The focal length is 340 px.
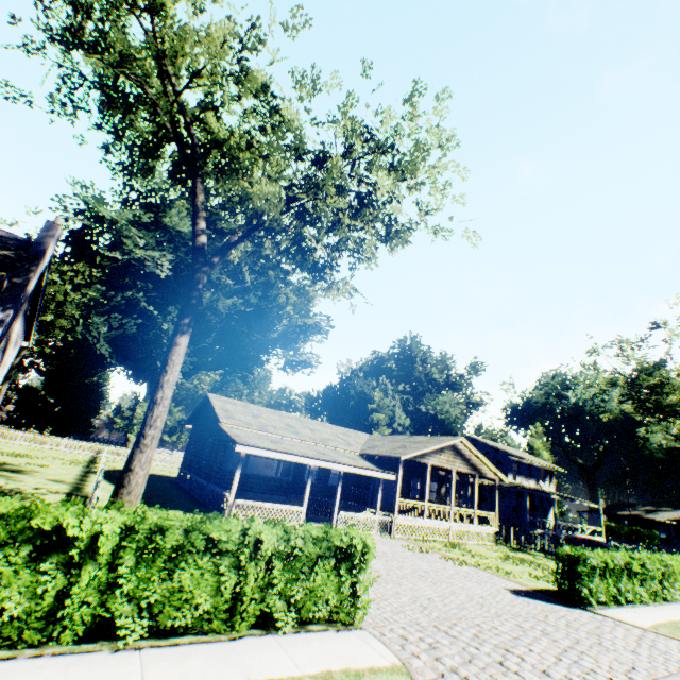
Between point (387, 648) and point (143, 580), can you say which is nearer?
point (143, 580)

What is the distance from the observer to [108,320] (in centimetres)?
3766

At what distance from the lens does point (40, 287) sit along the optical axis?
18875 millimetres

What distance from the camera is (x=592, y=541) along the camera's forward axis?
943 inches

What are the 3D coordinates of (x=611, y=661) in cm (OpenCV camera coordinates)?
(626, 741, 784)

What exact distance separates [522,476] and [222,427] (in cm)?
3722

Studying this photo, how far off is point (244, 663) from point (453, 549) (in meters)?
17.6

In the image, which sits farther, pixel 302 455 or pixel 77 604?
pixel 302 455

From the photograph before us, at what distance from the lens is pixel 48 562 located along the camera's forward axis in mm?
4906

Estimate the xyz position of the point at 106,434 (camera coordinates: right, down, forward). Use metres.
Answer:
(-54.23, 21.87, 79.06)

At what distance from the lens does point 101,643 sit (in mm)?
5031

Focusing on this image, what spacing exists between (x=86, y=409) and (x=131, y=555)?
5644cm

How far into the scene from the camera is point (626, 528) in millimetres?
49938

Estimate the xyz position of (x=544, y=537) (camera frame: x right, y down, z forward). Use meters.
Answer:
(14.50, 13.98, 24.11)

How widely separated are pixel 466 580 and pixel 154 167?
2184 centimetres

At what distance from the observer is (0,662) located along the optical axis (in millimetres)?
4301

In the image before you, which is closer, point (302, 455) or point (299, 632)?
point (299, 632)

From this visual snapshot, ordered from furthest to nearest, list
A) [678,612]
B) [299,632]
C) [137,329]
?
[137,329]
[678,612]
[299,632]

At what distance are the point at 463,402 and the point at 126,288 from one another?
52.2 metres

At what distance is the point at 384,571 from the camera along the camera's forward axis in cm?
1222

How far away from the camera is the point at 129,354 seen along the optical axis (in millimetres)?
40656

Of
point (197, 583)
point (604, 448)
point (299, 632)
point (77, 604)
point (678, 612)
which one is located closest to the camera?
point (77, 604)

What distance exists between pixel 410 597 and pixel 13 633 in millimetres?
9090
